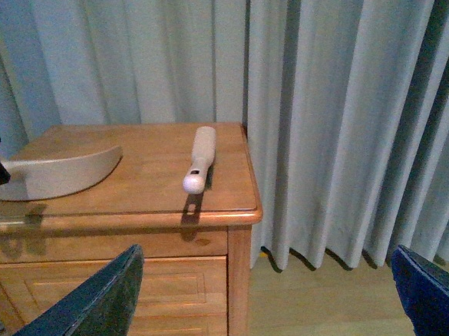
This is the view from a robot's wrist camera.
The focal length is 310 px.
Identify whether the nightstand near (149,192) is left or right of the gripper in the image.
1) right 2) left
2
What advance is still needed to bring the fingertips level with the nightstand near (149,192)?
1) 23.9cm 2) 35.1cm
2
